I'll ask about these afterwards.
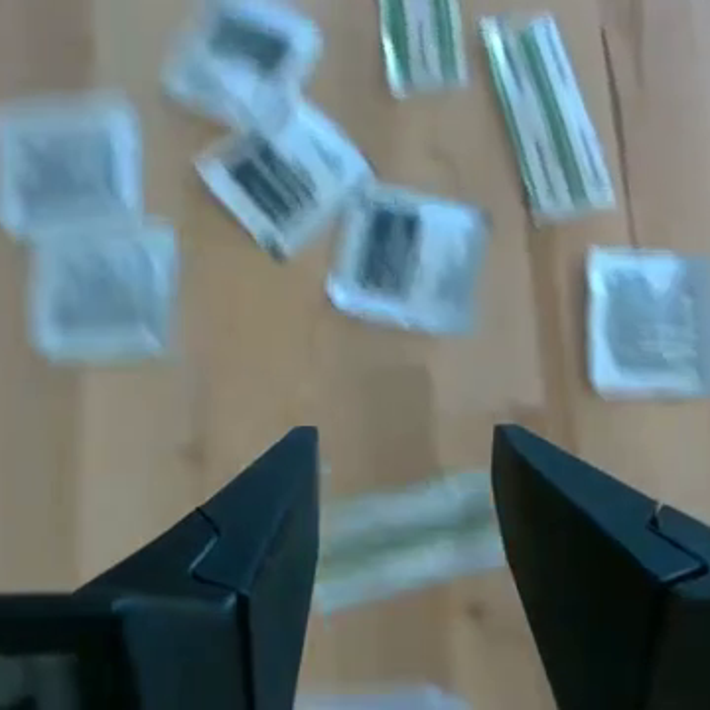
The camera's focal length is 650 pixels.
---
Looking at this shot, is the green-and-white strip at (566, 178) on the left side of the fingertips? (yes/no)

No

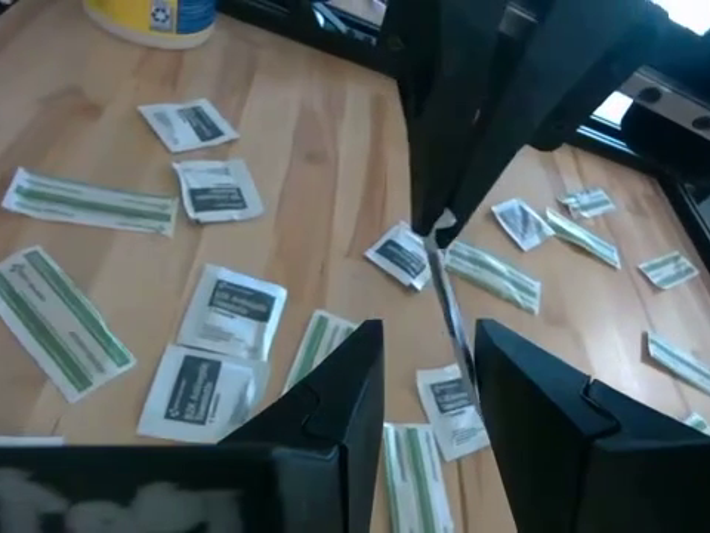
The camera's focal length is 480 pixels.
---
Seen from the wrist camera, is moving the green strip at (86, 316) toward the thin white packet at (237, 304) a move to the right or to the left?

Right

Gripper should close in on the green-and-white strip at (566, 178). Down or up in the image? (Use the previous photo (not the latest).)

Up

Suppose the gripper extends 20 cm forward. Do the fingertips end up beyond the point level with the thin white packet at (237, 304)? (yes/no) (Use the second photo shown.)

Yes

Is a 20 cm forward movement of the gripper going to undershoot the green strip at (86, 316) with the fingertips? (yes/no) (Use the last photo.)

No

